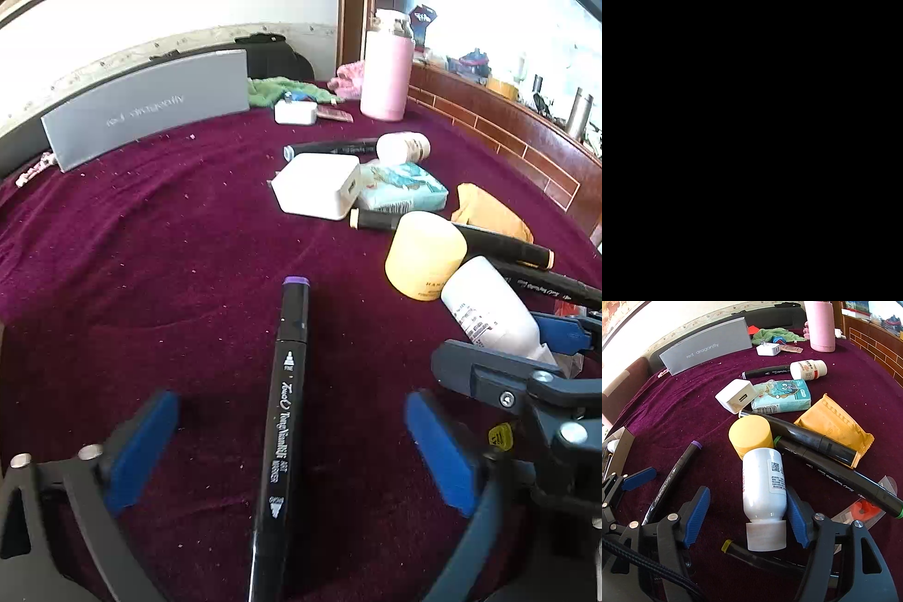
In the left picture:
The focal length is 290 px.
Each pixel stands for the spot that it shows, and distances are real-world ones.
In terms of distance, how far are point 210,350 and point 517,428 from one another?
0.511 feet

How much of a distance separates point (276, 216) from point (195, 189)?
0.078 meters

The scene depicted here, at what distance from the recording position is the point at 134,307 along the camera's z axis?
0.135 metres

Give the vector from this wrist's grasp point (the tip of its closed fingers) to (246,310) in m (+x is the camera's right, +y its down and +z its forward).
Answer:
(-0.021, -0.036, 0.007)

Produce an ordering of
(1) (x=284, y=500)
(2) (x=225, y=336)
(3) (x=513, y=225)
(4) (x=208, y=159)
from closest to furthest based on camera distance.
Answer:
1. (1) (x=284, y=500)
2. (2) (x=225, y=336)
3. (3) (x=513, y=225)
4. (4) (x=208, y=159)

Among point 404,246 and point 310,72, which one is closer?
point 404,246

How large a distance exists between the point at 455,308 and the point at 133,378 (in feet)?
0.513

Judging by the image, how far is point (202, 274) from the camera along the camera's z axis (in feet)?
0.490

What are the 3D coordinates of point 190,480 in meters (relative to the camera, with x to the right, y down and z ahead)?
(-0.042, 0.069, 0.087)

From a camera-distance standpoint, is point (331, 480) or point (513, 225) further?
point (513, 225)

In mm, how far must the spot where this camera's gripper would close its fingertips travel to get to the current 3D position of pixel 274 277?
57

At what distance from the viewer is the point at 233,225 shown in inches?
6.89

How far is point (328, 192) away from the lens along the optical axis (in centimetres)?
15.9

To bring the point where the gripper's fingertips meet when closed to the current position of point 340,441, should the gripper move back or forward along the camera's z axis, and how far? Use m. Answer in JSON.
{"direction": "back", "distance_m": 0.028}

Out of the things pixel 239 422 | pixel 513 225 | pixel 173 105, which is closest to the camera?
pixel 239 422

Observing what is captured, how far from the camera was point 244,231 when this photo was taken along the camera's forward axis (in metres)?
0.172

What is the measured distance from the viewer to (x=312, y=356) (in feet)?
0.404

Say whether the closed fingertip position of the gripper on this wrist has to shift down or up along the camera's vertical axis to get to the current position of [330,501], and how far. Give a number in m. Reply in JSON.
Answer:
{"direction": "down", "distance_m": 0.034}

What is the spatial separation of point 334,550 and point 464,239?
156 mm

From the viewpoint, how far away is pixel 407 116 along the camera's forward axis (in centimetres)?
35.4

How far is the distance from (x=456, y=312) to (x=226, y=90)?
0.375 m

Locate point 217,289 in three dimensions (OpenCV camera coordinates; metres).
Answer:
(-0.044, -0.006, 0.144)

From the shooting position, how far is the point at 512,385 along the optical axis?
66mm

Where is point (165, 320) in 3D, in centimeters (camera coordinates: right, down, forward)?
(-6.8, 0.9, 13.1)

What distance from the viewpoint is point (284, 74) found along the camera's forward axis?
1.061m

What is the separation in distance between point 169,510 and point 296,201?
0.181 metres

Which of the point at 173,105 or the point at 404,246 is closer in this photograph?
the point at 404,246
